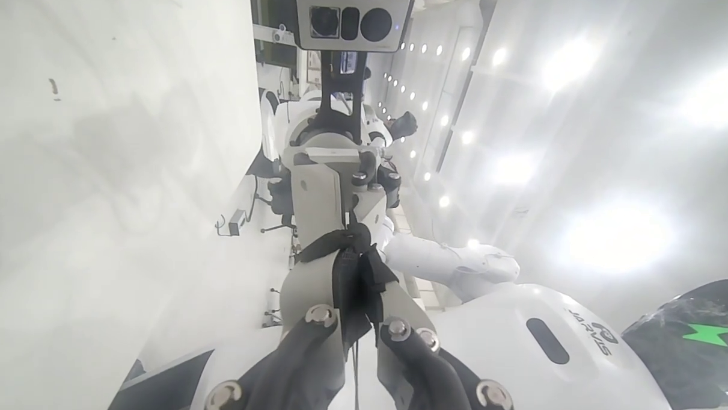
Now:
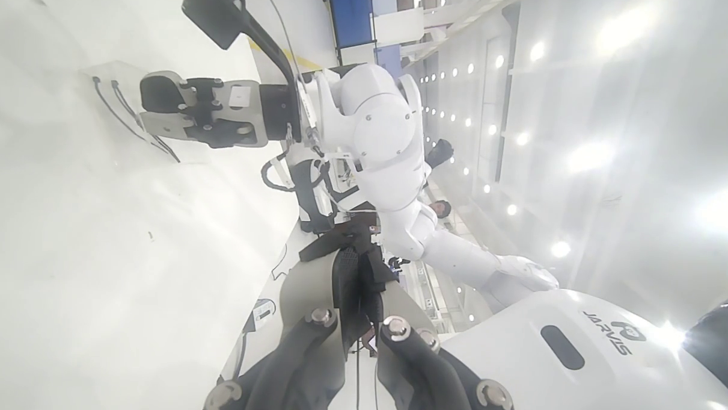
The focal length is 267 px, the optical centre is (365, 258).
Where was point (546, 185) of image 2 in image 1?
[476, 186]
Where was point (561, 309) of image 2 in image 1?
[547, 303]
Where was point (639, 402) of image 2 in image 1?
[615, 399]
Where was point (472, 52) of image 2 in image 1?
[444, 33]
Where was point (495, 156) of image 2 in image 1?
[441, 147]
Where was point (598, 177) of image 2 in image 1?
[517, 190]
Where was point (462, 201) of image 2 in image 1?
[404, 183]
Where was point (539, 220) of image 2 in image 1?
[463, 216]
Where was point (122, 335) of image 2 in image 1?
out of view
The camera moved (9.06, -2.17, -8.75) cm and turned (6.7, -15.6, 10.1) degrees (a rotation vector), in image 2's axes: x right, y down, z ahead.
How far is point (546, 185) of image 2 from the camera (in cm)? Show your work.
Match in image 1: (476, 186)
Lens distortion: small
Corrected for the turn = (476, 186) rotated by (-6.7, 15.6, -10.1) degrees = (554, 182)
Shift in x = 554 - 546 = 8 px, too small to triangulate
Depth ≈ 467.2 cm
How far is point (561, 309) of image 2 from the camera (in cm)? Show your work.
Match in image 1: (547, 303)
Lens distortion: small
Corrected for the turn = (547, 303) rotated by (-6.7, 15.6, -10.1) degrees = (699, 303)
Shift in x = 699 - 561 = 138 px
Pixels from centre = 699 - 365 = 334 px
Depth = (focal length * move right - pixels from centre * move ahead) / shift = (267 * 9.06 - 334 * (-8.75)) / 138 = (2419.02 - (-2922.5)) / 138 = 5341.52 / 138 = 38.7 cm
